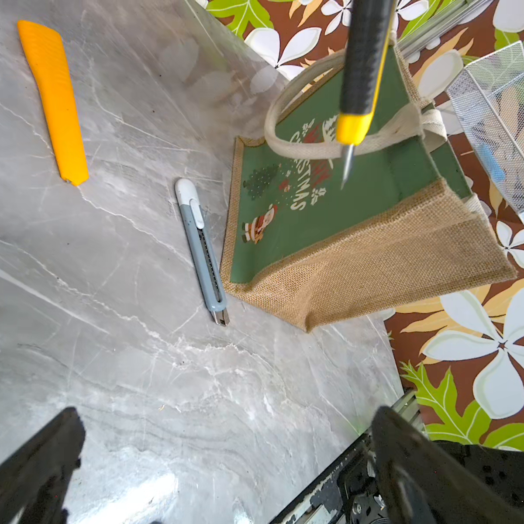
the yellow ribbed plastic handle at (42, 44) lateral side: left
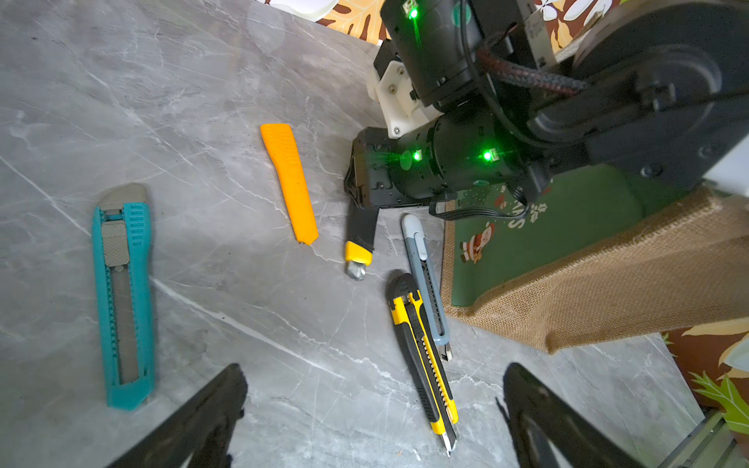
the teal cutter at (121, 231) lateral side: left
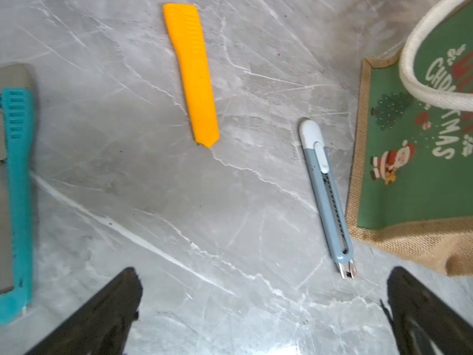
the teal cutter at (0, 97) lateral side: left
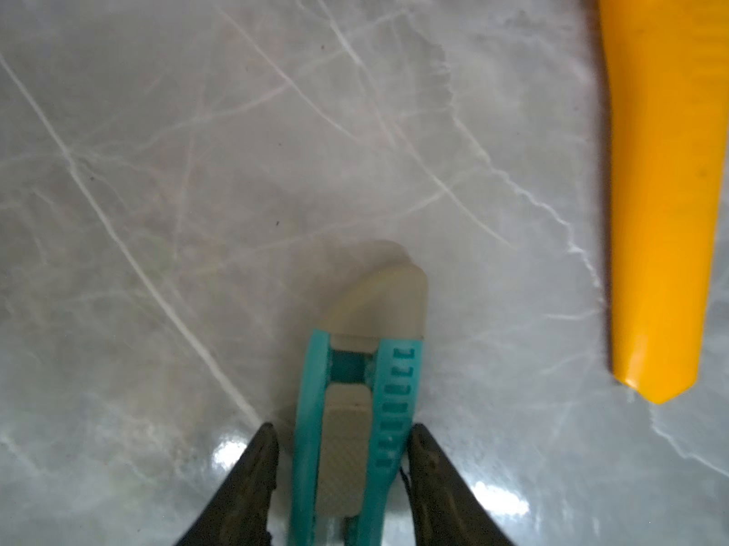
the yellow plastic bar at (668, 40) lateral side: right
